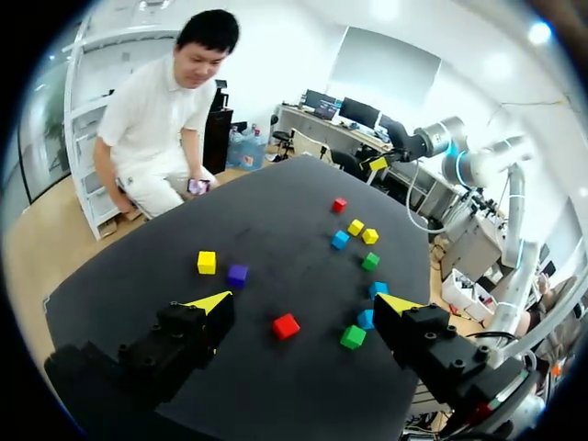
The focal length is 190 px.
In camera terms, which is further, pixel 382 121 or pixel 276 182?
pixel 382 121

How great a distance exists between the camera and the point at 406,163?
2.570 m

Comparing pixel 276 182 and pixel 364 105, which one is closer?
pixel 276 182

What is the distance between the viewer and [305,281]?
1.238 feet

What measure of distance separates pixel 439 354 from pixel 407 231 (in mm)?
707

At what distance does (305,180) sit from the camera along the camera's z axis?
2.311 ft

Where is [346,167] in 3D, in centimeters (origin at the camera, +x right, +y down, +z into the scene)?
(42.6, -55.8, 179.6)

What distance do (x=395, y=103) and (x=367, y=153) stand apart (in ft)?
3.786

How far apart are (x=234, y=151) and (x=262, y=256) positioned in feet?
6.373

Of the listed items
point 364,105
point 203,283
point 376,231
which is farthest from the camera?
point 364,105

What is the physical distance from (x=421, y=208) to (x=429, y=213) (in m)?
0.184

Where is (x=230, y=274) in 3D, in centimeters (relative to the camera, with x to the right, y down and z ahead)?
(-12.4, 8.4, 30.5)

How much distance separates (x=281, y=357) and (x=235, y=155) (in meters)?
2.151

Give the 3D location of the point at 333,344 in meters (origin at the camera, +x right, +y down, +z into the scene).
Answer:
(0.052, 0.208, 0.286)

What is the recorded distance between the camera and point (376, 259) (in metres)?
0.442

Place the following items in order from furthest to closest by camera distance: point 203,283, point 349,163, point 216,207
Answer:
point 349,163, point 216,207, point 203,283

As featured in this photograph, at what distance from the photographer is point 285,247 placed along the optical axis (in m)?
0.431

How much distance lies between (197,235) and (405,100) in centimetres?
330.4

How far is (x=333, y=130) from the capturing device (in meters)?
3.018

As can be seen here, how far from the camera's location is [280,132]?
2481mm

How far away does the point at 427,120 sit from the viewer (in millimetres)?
2209

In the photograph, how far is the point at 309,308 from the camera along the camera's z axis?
13.07 inches

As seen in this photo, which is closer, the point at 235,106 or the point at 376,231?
the point at 376,231
